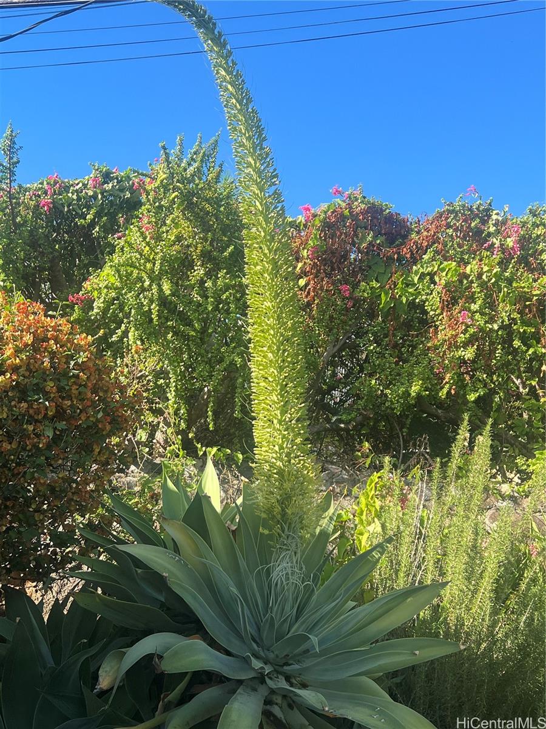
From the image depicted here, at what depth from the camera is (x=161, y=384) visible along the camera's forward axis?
6.89 m

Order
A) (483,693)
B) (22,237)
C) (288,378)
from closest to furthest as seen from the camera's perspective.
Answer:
(288,378) < (483,693) < (22,237)

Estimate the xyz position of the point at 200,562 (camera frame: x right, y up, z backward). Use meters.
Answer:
(-0.30, -0.82, -2.32)

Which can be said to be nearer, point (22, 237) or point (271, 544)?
point (271, 544)

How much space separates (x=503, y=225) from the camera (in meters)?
7.92

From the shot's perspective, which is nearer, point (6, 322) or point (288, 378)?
point (288, 378)

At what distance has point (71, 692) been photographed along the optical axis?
2188mm

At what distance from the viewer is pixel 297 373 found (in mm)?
1983

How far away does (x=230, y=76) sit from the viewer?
1927mm

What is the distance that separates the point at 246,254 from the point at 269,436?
0.67 metres

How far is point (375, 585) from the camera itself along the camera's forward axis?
316 cm

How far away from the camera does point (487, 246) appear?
285 inches

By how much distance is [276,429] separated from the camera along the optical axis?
6.60 ft

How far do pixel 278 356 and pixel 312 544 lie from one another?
1.01 metres

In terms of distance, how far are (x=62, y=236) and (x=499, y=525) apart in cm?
1036

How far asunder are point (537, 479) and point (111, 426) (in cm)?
310

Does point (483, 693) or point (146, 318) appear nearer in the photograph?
point (483, 693)

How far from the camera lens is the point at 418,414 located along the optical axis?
24.8 ft

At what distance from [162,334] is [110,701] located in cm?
511

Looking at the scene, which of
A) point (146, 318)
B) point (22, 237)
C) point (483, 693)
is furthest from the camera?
point (22, 237)

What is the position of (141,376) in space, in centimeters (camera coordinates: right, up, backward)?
(-158, -15, -673)

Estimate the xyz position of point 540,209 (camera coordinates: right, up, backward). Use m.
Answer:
(4.24, 2.46, -8.86)

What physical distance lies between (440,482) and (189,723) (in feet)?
11.2
